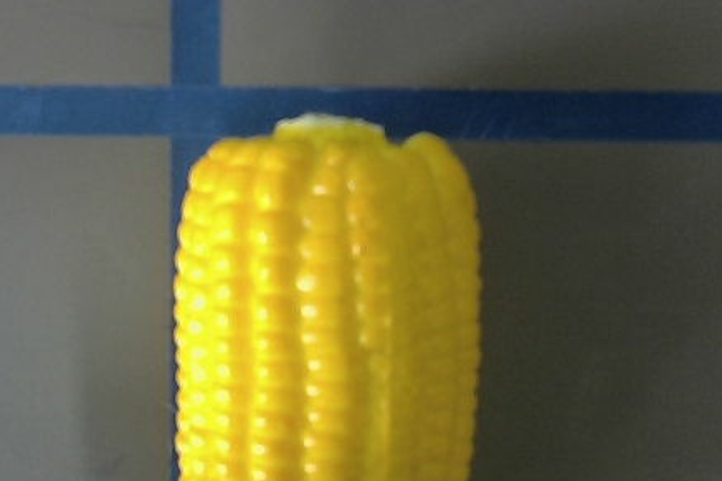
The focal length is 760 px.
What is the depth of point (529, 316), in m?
0.157
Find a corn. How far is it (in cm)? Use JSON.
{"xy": [326, 283], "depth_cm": 11.3}
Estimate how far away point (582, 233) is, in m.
0.155
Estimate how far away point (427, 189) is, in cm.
11.7
